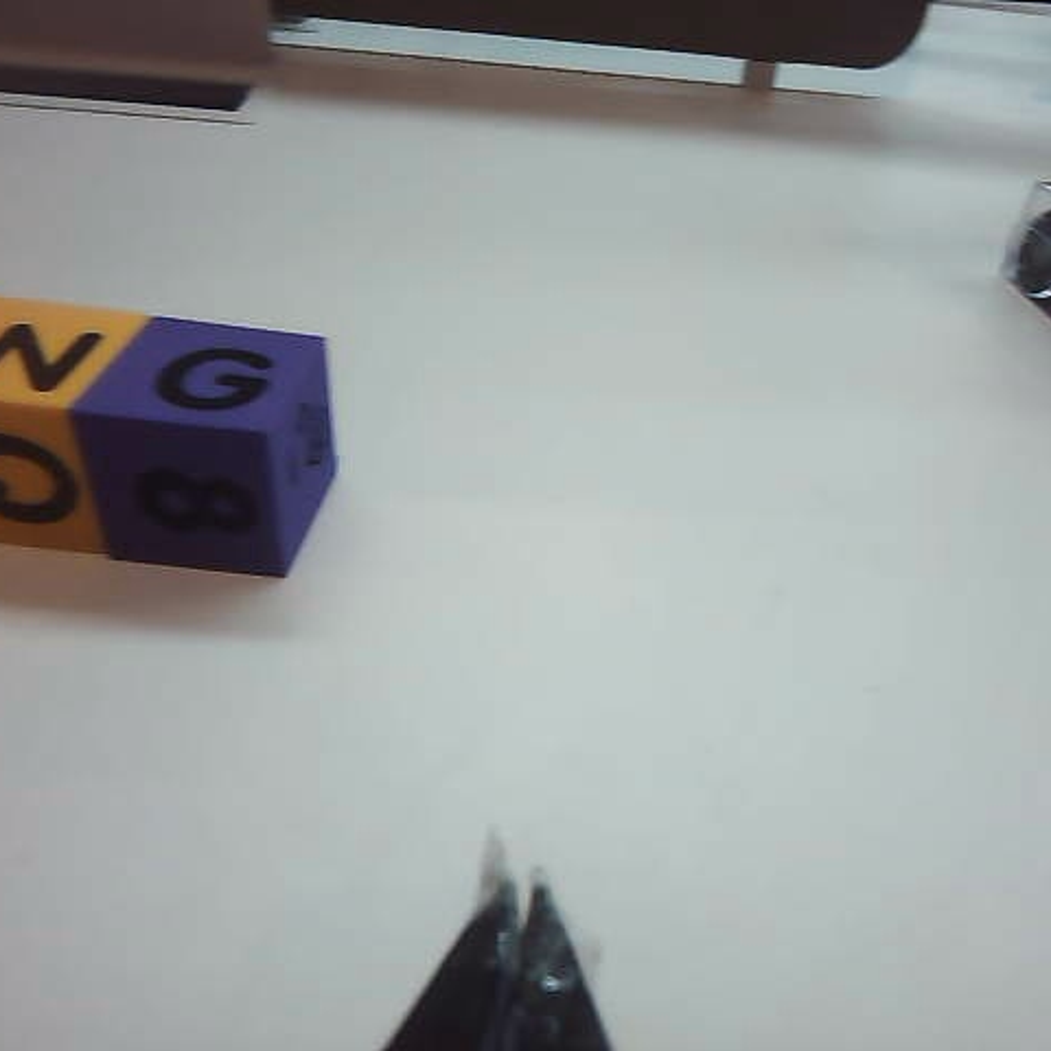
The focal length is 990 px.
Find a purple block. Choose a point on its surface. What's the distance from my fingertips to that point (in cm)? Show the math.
Where the fingertips would meet: pixel (519, 910), depth ≈ 9.6 cm
Purple block: pixel (202, 428), depth ≈ 25.8 cm
Ahead = object depth − fingertip depth = 25.8 − 9.6 = 16.2 cm
Right of the fingertips ≈ -9.7 cm
Down from the fingertips ≈ -6.2 cm
Distance = √(ahead² + right² + down²) = √(16.2² + (-9.7)² + (-6.2)²) = 19.9 cm
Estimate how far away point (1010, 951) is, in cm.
22.4
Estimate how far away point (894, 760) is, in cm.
26.2
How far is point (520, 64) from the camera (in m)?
0.70
